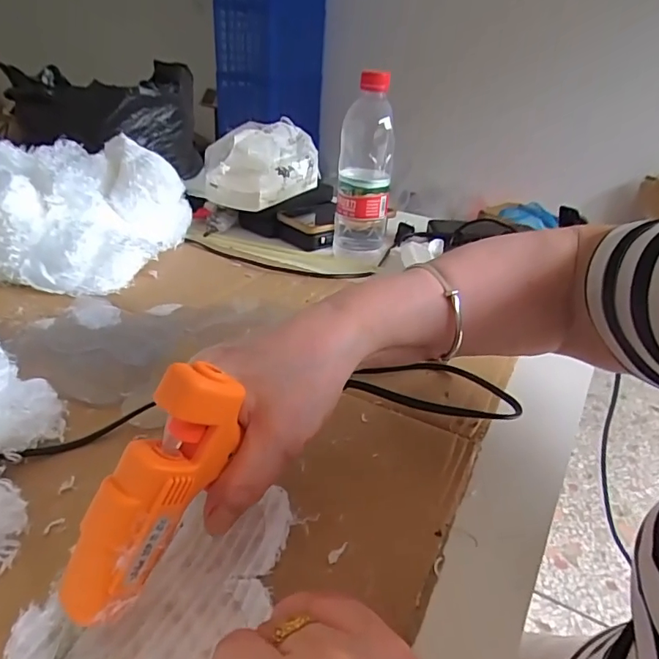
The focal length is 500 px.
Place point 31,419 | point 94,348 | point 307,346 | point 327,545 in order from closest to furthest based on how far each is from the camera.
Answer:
point 307,346, point 327,545, point 31,419, point 94,348

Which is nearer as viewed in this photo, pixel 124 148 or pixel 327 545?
pixel 327 545

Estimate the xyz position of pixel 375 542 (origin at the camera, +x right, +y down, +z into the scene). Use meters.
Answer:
(0.025, 0.117, 0.276)

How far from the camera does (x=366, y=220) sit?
0.625 meters

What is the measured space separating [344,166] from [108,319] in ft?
1.098

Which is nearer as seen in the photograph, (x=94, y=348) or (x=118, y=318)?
(x=94, y=348)

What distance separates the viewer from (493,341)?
0.324m

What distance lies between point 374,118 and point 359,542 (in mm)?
471

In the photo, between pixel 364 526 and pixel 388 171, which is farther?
pixel 388 171

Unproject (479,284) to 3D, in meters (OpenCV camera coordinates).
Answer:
(0.089, -0.027, 0.297)

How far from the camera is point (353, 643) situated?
0.160 m

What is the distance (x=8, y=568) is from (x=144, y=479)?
0.377 ft

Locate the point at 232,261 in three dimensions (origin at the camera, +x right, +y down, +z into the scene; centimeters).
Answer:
(-11.8, -8.3, 60.8)

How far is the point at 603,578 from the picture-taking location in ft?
3.820

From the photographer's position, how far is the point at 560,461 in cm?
36.5

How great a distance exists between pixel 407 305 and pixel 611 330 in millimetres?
134

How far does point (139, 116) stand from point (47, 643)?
787 mm

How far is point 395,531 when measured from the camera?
0.930 ft

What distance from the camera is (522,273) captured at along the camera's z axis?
0.307m

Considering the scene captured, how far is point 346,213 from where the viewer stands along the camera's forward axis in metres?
0.617

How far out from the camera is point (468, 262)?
0.306 m

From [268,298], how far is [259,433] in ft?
1.030

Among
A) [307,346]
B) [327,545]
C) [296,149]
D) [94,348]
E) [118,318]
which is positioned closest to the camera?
[307,346]
